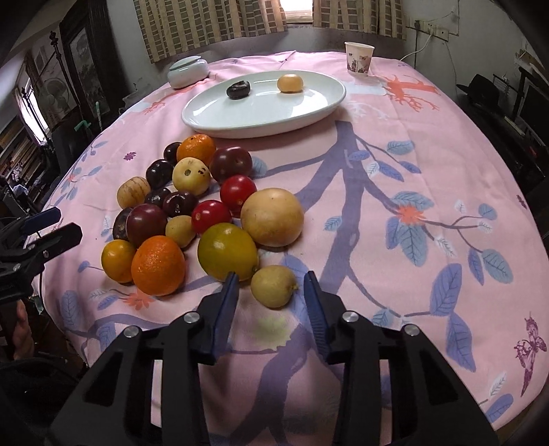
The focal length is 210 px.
camera range to the spot at pixel x=122, y=270 (centimeters):
13.4
viewer distance to the spot at pixel x=431, y=274 (centimeters):
11.6
the spot at pixel x=256, y=73 z distance from camera (centimeters):
35.1
